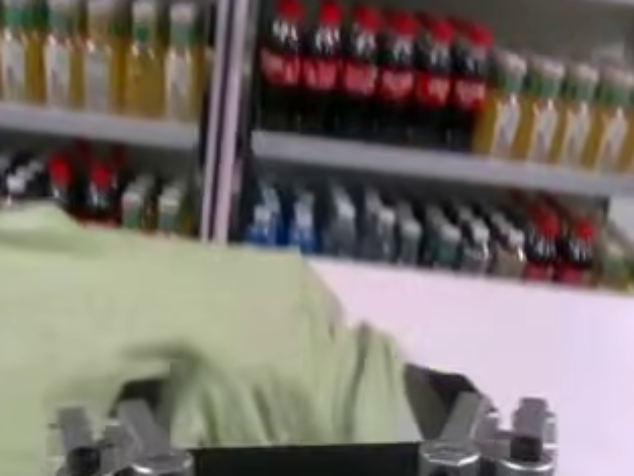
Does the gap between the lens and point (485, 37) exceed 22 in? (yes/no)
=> yes
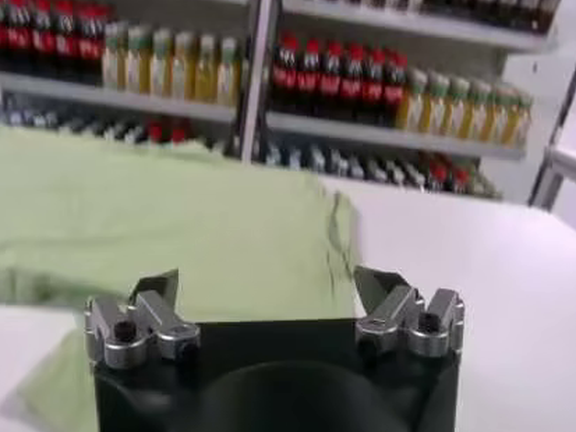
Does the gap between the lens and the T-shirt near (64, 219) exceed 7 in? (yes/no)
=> yes
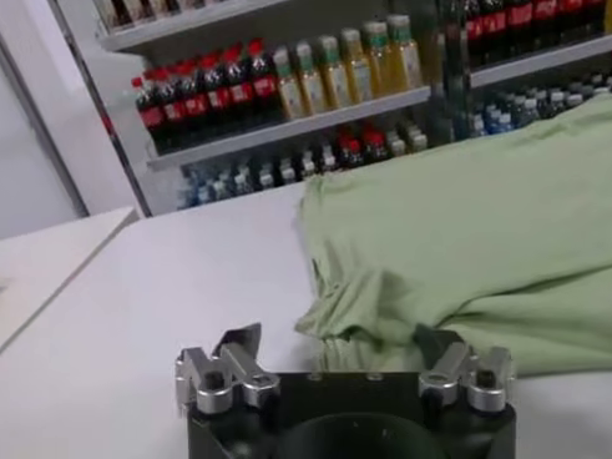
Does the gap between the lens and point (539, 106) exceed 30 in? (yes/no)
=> yes
